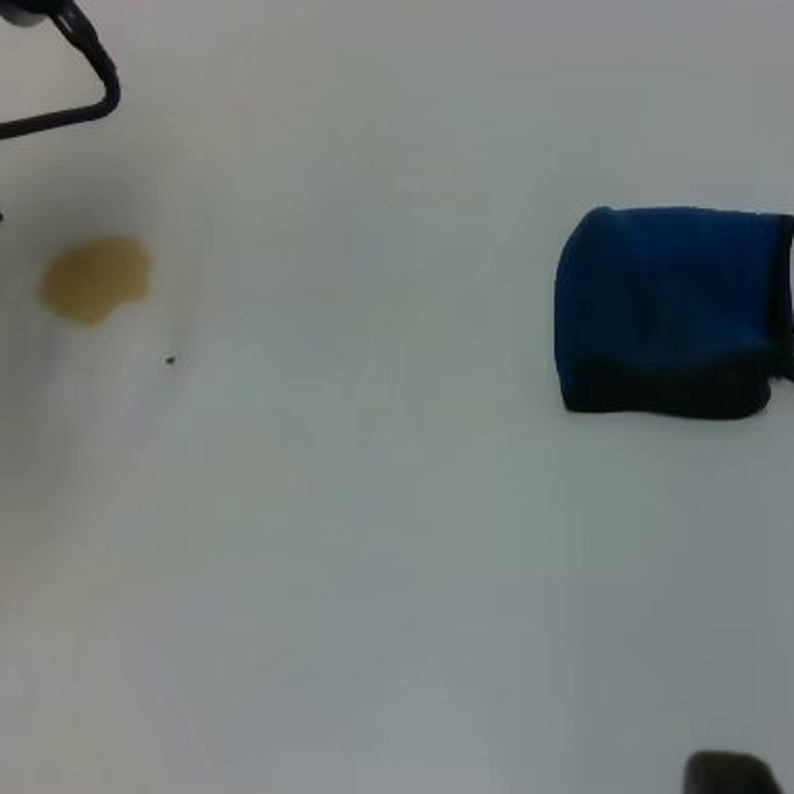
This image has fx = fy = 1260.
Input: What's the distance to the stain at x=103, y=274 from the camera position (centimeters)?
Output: 62.7 centimeters
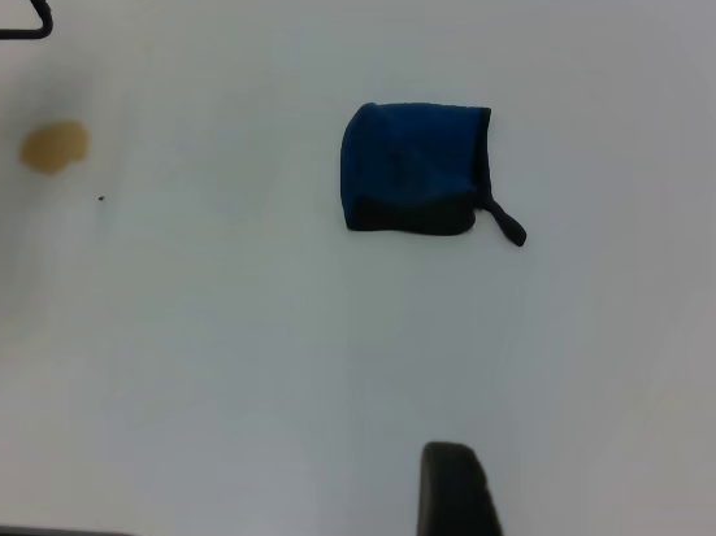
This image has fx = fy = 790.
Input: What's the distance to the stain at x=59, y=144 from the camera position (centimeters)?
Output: 62.7 centimeters
